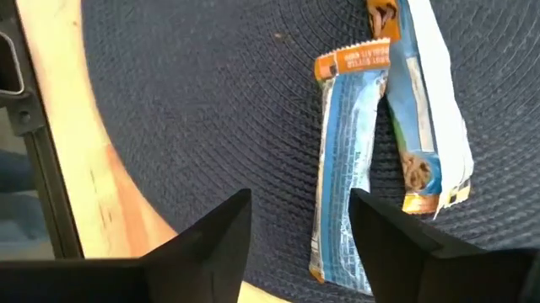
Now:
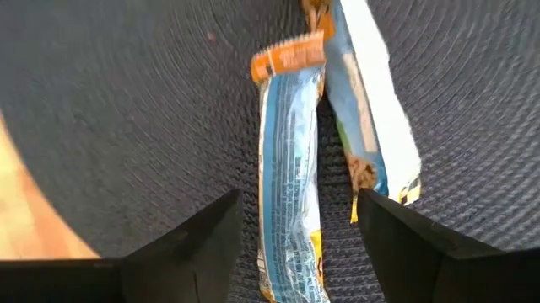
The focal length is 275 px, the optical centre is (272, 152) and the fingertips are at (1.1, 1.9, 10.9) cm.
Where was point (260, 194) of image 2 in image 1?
[319, 182]
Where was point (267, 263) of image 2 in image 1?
[321, 244]
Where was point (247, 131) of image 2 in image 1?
[306, 125]
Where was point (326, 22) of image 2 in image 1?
[391, 26]
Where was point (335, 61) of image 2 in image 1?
[398, 64]
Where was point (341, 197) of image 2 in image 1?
[390, 191]
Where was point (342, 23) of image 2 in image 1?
[408, 28]
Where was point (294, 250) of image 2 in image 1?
[349, 234]
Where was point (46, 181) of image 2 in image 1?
[128, 158]
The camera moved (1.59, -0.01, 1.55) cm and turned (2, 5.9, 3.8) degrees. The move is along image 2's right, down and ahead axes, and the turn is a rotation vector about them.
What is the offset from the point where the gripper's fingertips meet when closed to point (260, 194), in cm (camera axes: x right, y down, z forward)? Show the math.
Match in image 1: (319, 182)
Lens distortion: small
Corrected for the turn = (319, 182) rotated by (-2, -5.9, -3.8) degrees = (293, 189)
Shift in x = 293 - 260 = 33 px
Pixels from centre = 293 - 272 = 21 px
Depth = (focal length * move right - pixels from centre * move ahead) / shift = (275 * 1.59 - 21 * 1.55) / 33 = (437.25 - 32.55) / 33 = 404.7 / 33 = 12.3 cm
Right of the camera = (x - centre x) * depth / focal length = (260 - 272) * 12.3 / 275 = -0.5 cm
Down from the camera = (y - centre y) * depth / focal length = (194 - 152) * 12.3 / 275 = 1.9 cm
From the fingertips = (right, down, depth) - fingertips = (-0.5, 1.9, 12.3) - (1.1, 1.9, 10.9) = (-1.6, 0.0, 1.4) cm
Between the fingers? maybe
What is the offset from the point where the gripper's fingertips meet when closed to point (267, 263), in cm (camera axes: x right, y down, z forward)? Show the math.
Match in image 1: (321, 244)
Lens distortion: small
Corrected for the turn = (321, 244) rotated by (-2, -5.9, -3.8) degrees = (299, 251)
Shift in x = 299 - 267 = 32 px
Pixels from centre = 299 - 272 = 27 px
Depth = (focal length * move right - pixels from centre * move ahead) / shift = (275 * 1.59 - 27 * 1.55) / 32 = (437.25 - 41.85) / 32 = 395.4 / 32 = 12.4 cm
Right of the camera = (x - centre x) * depth / focal length = (267 - 272) * 12.4 / 275 = -0.2 cm
Down from the camera = (y - centre y) * depth / focal length = (263 - 152) * 12.4 / 275 = 5.0 cm
From the fingertips = (right, down, depth) - fingertips = (-0.2, 5.0, 12.4) - (1.1, 1.9, 10.9) = (-1.3, 3.1, 1.5) cm
Between the fingers? no
